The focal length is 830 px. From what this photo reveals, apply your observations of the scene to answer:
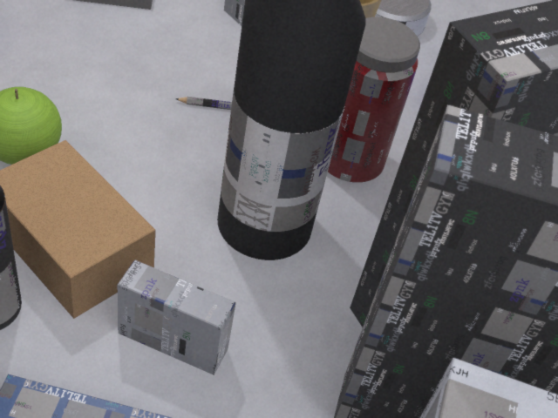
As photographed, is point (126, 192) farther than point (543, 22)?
Yes

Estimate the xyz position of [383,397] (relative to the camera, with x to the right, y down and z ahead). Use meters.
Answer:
(0.073, 0.132, 0.581)

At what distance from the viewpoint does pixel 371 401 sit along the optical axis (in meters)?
0.588

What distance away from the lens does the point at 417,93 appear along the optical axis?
0.924m

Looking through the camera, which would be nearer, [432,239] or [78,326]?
[432,239]

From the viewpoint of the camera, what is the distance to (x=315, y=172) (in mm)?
669

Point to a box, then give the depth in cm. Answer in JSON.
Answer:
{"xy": [174, 316], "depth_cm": 61.8}

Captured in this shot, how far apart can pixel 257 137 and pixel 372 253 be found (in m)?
0.129

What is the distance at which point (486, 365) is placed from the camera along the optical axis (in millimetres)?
524

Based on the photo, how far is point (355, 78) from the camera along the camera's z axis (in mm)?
724

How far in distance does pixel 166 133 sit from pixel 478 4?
0.470 meters

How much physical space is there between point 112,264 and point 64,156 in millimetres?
115

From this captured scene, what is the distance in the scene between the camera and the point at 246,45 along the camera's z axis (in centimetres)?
59.5

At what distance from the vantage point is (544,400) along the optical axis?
1.490ft

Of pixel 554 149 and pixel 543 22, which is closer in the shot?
pixel 554 149

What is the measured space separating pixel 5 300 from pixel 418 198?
339mm

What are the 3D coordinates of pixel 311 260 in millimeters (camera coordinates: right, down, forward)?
(29, 46, 745)

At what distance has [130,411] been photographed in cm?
58.2
